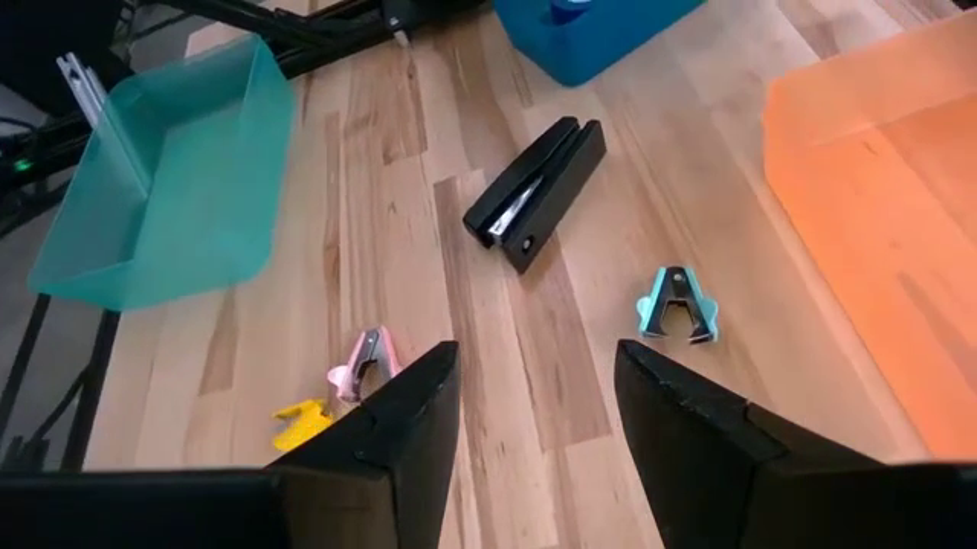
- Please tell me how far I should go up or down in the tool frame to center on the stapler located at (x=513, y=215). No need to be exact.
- down: 28 mm
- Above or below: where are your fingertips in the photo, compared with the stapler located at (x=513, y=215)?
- below
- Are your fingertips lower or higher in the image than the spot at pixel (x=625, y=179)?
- lower
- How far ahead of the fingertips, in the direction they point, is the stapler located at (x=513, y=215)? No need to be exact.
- roughly 246 mm
